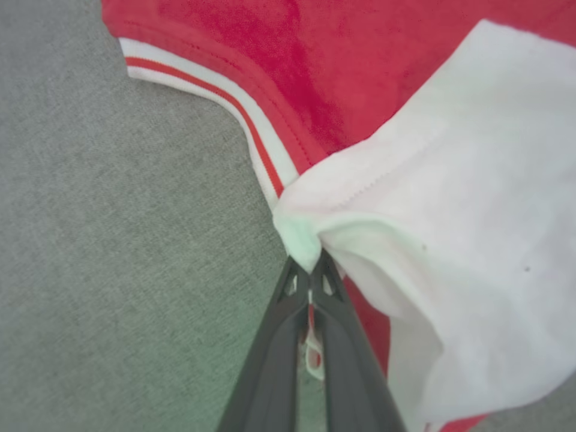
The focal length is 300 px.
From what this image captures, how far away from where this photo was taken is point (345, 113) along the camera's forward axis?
0.124 meters

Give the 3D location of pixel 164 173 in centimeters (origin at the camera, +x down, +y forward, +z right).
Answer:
(-2.1, 14.7, -5.9)

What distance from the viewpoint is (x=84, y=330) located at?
150 millimetres

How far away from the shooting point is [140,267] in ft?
0.481

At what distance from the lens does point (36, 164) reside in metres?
0.159

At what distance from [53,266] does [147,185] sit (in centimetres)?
6.4

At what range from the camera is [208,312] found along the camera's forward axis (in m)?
0.141

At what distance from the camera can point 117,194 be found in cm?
15.1

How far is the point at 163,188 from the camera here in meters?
0.147

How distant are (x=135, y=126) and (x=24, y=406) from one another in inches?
6.01

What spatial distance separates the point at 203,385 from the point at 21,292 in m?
0.106

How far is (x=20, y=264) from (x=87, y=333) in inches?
1.99

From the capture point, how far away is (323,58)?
129 mm

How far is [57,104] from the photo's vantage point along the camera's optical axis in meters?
0.159

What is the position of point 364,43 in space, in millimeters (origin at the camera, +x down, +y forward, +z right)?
(-78, 128, 34)

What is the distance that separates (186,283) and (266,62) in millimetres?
107

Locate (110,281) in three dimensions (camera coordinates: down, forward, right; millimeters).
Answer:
(31, 149, -85)

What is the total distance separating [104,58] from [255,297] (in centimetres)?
14.5
